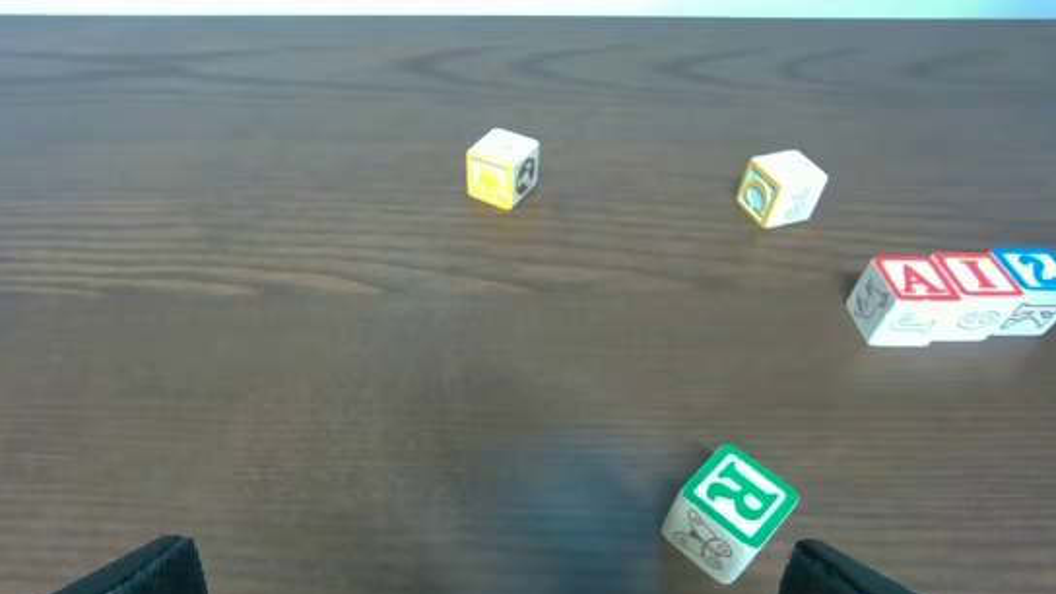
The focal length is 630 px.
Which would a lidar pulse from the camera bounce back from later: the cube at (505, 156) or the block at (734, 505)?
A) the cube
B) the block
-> A
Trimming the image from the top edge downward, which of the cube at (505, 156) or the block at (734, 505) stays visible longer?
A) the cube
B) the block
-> B
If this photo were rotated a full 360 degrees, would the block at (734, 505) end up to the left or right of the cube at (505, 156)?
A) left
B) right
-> B
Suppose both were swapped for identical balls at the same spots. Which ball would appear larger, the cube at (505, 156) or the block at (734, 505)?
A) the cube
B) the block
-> B
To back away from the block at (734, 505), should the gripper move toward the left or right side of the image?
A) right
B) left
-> B
